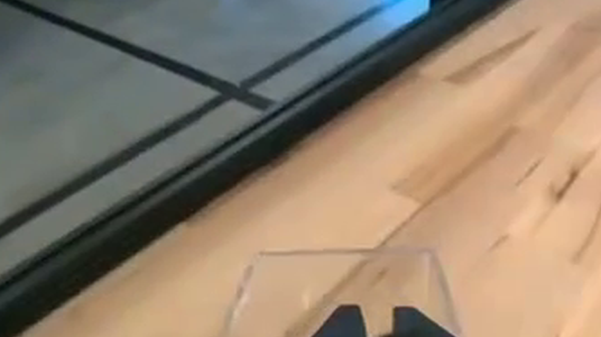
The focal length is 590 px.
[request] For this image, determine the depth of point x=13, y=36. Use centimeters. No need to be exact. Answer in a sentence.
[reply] From where the picture was taken, point x=13, y=36 is about 306 cm away.
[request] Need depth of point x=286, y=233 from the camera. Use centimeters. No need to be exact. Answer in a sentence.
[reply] From the lens, point x=286, y=233 is about 30 cm away.
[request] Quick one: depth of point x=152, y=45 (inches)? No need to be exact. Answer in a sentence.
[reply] From where the picture was taken, point x=152, y=45 is about 107 in away.
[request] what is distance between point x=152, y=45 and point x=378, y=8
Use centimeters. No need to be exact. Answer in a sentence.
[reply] A string stretched from point x=152, y=45 to point x=378, y=8 would measure 103 cm.
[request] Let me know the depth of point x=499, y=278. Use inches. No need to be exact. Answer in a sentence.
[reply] The camera is separated from point x=499, y=278 by 10 in.
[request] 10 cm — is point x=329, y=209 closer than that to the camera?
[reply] no
